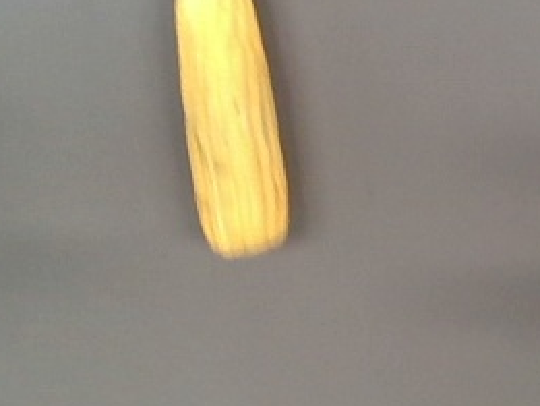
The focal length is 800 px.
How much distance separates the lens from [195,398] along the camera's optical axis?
1.740ft

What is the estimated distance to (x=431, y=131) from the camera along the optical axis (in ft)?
1.51

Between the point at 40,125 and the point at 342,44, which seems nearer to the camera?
the point at 342,44

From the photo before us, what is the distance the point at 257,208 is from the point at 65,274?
5.67 inches

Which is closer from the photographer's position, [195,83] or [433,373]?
[195,83]

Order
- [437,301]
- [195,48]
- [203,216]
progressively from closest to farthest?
[195,48]
[203,216]
[437,301]

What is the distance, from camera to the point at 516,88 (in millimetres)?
447

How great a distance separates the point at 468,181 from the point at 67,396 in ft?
0.96

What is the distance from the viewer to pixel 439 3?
44.0 centimetres

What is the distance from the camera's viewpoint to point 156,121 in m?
0.48

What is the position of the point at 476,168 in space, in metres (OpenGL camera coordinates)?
(0.122, 0.020, -0.463)

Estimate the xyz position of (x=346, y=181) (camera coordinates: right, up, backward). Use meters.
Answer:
(0.046, 0.013, -0.476)

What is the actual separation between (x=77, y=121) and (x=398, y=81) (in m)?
0.19

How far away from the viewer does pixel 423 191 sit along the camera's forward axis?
47.2 centimetres

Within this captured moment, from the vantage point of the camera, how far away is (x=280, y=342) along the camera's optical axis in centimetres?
51.1

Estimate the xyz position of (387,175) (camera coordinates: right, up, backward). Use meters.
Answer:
(0.070, 0.017, -0.471)

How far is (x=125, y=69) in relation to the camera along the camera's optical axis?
0.47 m

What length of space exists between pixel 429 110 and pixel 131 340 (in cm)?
23.7

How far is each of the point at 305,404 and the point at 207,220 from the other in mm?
149

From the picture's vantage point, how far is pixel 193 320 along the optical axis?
0.52m

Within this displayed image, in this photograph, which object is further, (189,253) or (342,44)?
(189,253)

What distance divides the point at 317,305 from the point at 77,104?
0.613 ft

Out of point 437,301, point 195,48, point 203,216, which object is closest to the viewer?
point 195,48
